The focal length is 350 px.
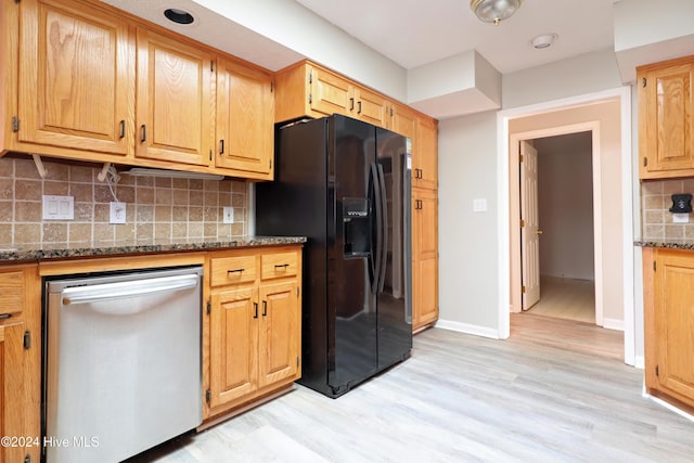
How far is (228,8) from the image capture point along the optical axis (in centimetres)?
181

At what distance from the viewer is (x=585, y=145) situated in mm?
6508

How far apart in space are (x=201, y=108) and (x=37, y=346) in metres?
1.41

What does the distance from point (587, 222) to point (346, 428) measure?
23.8 ft

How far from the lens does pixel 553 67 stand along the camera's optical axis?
3.05 m

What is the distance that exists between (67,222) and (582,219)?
27.0ft

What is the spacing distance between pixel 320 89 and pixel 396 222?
3.56 feet

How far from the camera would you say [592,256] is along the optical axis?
692 centimetres

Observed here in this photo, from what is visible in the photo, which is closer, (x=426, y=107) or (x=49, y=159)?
(x=49, y=159)

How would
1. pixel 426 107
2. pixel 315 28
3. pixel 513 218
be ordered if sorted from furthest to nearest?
1. pixel 513 218
2. pixel 426 107
3. pixel 315 28

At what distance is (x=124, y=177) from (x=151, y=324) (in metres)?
0.94

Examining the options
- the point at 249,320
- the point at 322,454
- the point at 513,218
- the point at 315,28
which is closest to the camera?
the point at 322,454

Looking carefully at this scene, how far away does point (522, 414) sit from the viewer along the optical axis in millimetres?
1947

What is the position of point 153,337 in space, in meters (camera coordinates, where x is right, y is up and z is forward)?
(-0.85, -0.47, 1.53)

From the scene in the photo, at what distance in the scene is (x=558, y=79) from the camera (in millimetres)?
3020

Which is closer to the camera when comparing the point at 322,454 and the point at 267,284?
the point at 322,454

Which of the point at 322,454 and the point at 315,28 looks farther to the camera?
the point at 315,28

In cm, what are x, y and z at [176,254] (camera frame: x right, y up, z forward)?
(-79, -11, 161)

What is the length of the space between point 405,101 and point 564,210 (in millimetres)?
5848

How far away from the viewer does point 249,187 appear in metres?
2.59

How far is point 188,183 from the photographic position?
2.24 meters

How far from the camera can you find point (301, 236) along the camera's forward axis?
2266 mm

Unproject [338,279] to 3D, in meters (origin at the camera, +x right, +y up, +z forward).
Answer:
(-0.05, -0.30, 2.14)
